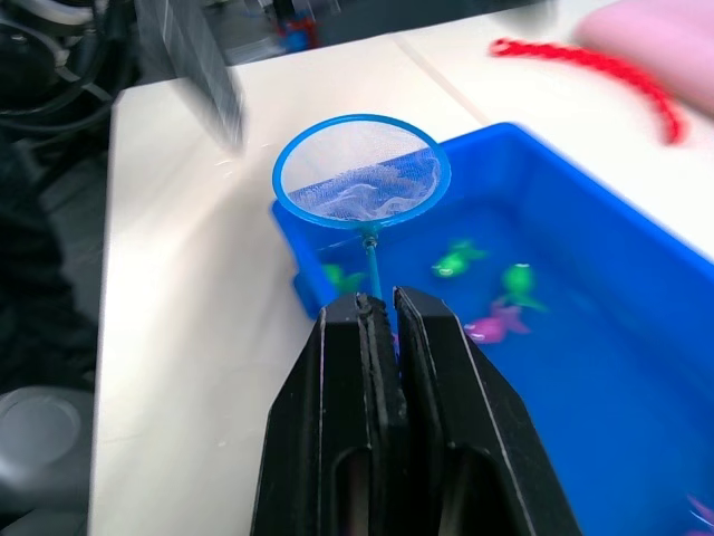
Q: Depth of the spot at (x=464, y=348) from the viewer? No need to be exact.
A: 3 in.
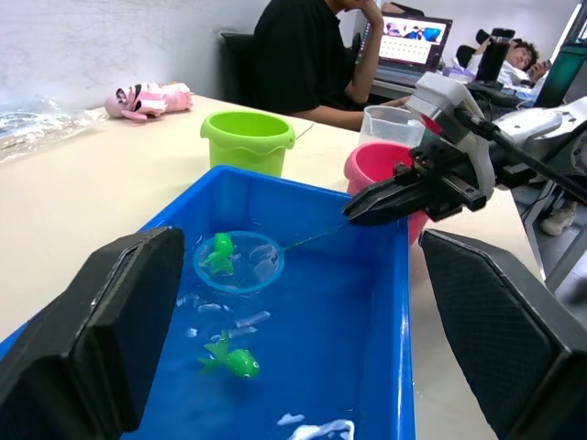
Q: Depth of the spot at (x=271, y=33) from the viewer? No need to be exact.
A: 38 in.
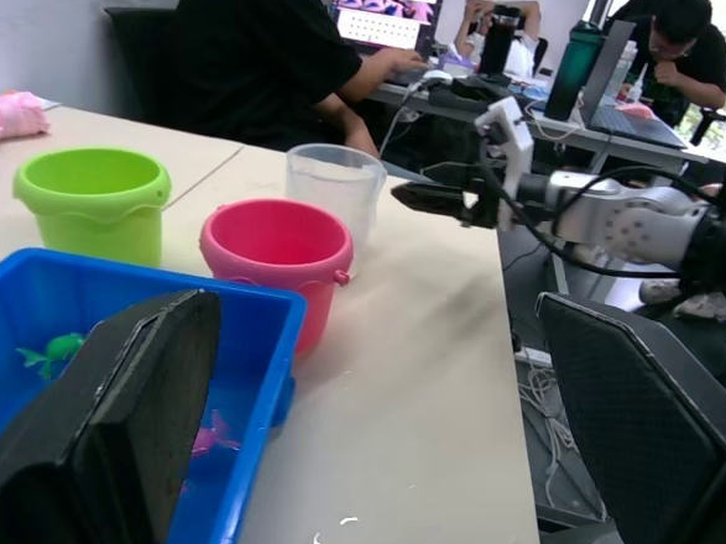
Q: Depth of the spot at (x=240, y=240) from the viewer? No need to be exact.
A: 15 in.
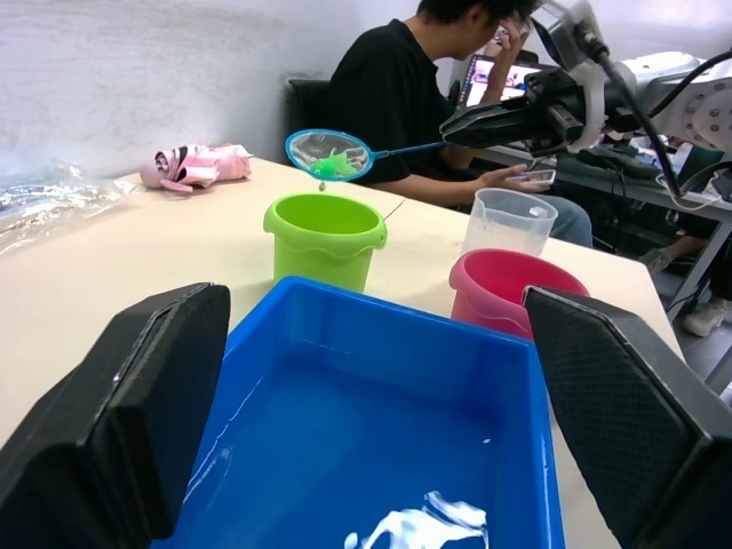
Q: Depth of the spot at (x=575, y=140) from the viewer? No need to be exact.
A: 14 in.
